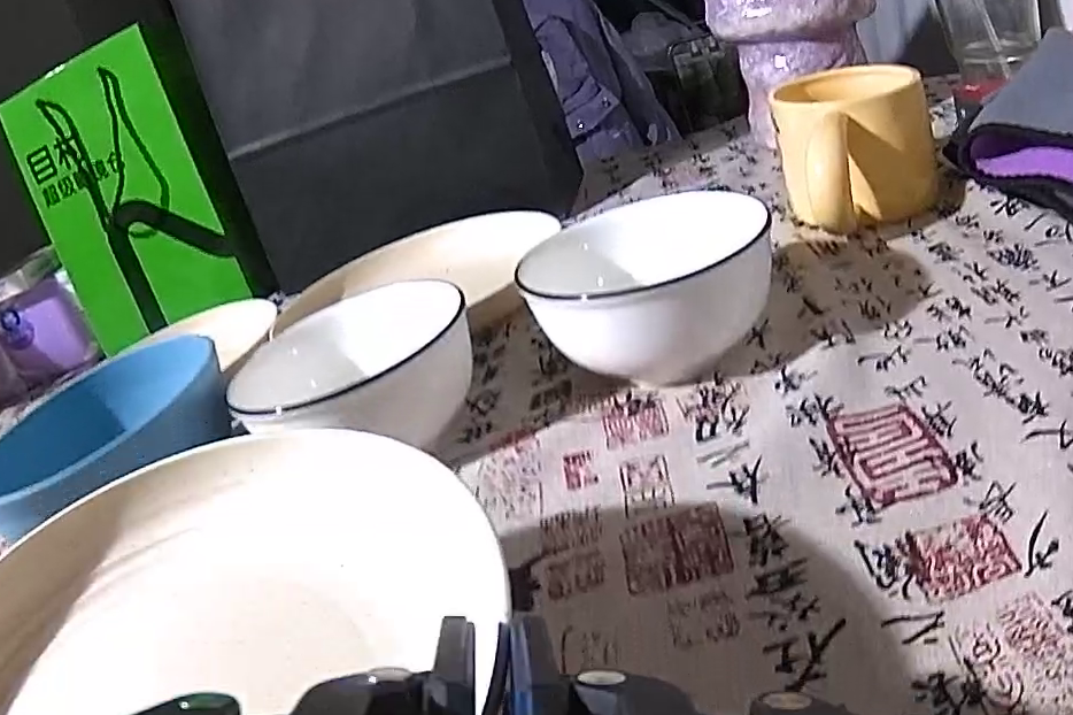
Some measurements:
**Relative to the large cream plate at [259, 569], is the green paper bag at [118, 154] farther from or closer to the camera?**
farther

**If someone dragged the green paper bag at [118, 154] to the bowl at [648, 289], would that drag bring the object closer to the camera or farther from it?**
closer

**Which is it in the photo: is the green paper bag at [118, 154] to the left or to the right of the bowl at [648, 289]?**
left

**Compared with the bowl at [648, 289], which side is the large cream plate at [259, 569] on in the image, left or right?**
left

